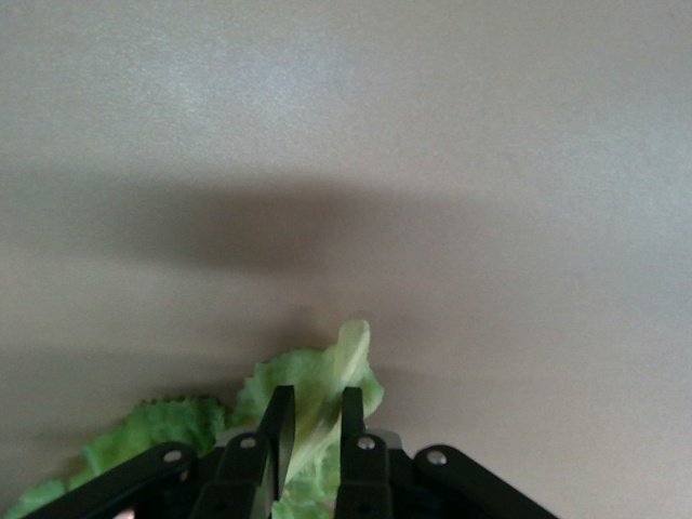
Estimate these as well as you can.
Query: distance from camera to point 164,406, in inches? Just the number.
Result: 6.4
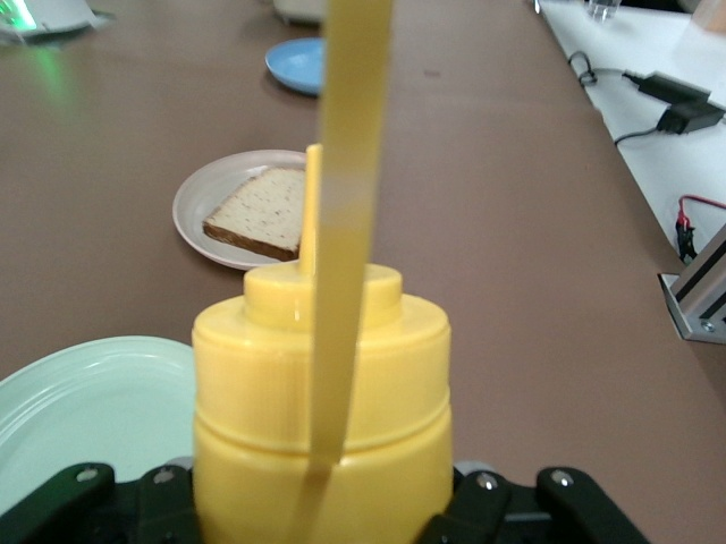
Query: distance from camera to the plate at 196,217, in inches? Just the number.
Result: 18.0
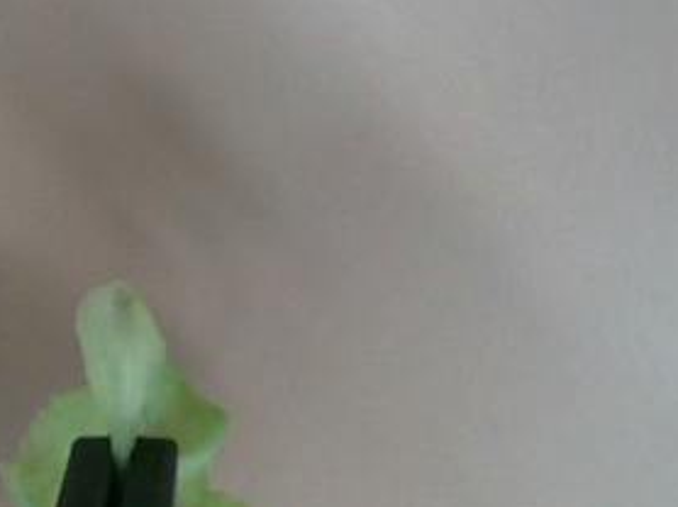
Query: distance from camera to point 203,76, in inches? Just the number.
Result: 12.8
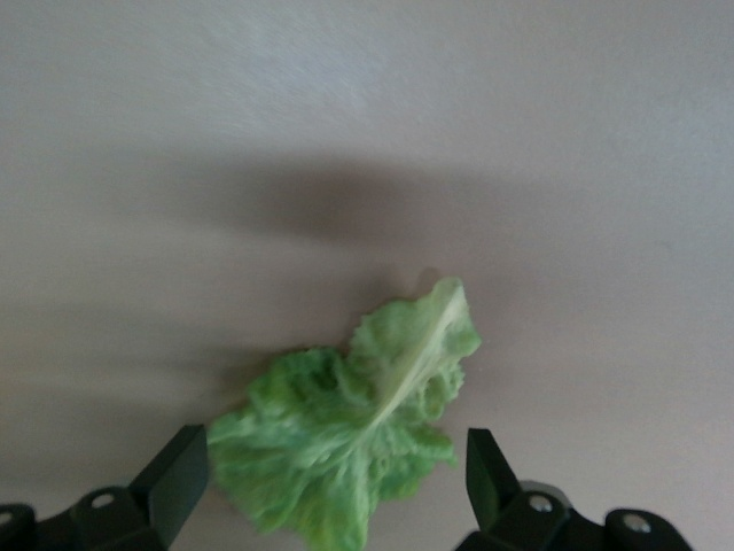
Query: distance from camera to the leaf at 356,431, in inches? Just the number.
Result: 8.8
